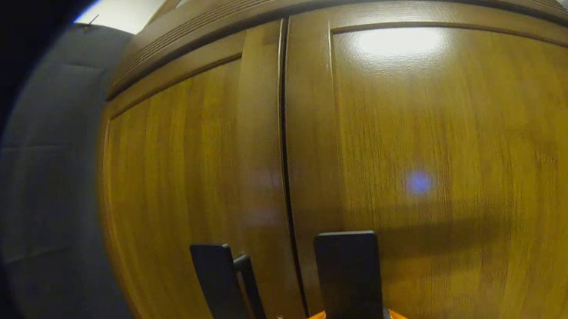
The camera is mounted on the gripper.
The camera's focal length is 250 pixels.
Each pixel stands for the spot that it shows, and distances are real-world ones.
d(pixel x=364, y=98, pixel x=376, y=144): 3.4cm.
camera range to pixel x=427, y=247: 11.7cm.
pixel x=427, y=247–pixel x=404, y=294 distance: 4.0cm.
depth reading for pixel x=316, y=177: 14.9cm.
depth of pixel x=364, y=98: 14.3cm.
